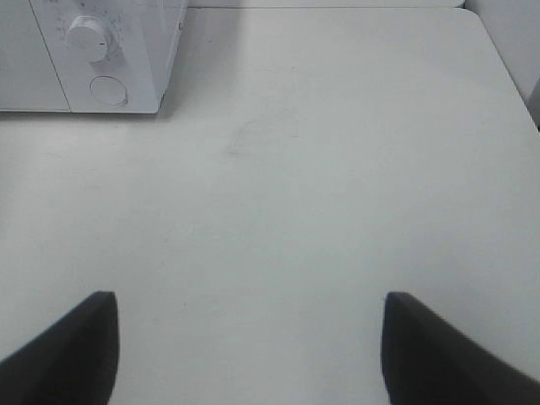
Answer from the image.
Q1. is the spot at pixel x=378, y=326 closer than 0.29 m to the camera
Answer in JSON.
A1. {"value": false}

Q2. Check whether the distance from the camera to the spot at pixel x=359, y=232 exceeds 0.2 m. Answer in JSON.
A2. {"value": true}

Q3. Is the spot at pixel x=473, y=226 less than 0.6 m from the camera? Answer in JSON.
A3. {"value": true}

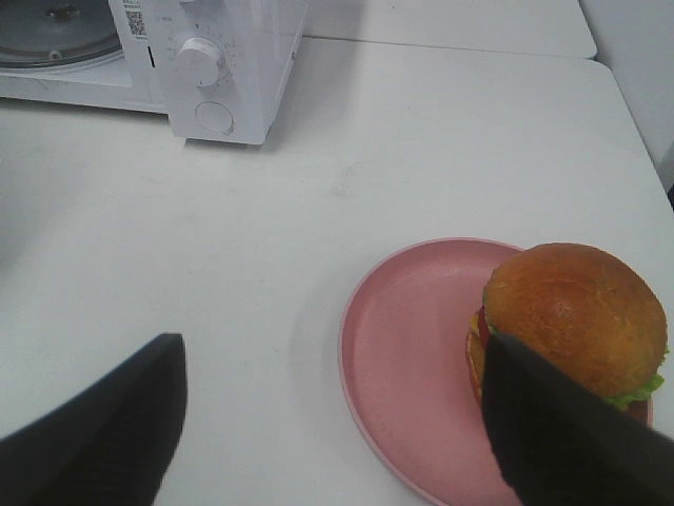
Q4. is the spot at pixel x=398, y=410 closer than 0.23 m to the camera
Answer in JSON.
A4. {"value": false}

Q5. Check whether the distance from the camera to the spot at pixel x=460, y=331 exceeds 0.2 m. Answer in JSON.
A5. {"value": true}

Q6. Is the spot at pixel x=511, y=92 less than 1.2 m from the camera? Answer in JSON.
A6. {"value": true}

